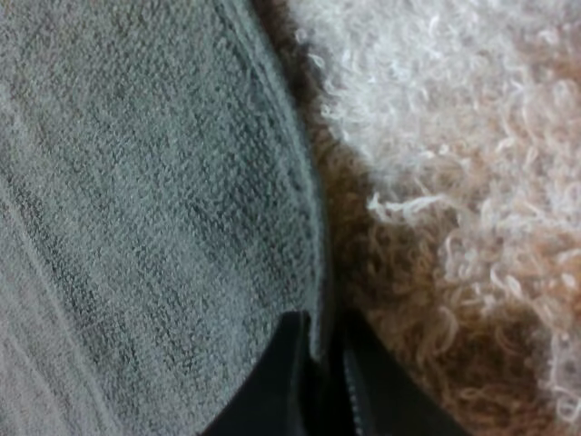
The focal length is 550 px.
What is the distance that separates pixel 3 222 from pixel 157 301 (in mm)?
85

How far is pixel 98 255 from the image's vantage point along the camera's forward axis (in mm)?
176

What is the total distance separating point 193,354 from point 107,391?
58 mm

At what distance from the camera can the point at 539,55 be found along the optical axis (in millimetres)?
86

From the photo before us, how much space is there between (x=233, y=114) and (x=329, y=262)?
4.0 cm

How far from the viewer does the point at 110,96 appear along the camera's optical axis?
151 mm

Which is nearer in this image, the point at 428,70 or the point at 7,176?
the point at 428,70

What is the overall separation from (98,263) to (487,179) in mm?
128

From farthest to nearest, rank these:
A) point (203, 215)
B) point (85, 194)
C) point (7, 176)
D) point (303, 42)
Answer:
point (7, 176) > point (85, 194) > point (203, 215) > point (303, 42)

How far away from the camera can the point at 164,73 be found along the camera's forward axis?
0.446ft

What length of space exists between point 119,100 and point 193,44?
3.4 centimetres

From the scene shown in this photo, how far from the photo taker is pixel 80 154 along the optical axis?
0.17 meters

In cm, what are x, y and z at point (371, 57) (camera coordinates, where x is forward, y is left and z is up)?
(10.3, -1.4, 3.1)

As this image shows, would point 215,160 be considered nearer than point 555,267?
No

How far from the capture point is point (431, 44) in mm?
96

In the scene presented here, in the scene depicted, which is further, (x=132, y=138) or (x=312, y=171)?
(x=132, y=138)

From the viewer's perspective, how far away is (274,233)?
0.412 feet

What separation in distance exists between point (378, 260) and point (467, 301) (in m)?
0.02

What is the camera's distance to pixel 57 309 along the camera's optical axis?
0.665 feet

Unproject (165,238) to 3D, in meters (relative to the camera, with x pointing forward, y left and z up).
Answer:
(0.151, 0.036, -0.003)

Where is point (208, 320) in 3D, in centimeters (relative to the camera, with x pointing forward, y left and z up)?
(14.8, 2.4, -2.5)

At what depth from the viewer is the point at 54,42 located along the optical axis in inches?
6.33

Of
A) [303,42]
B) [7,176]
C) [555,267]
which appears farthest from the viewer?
[7,176]
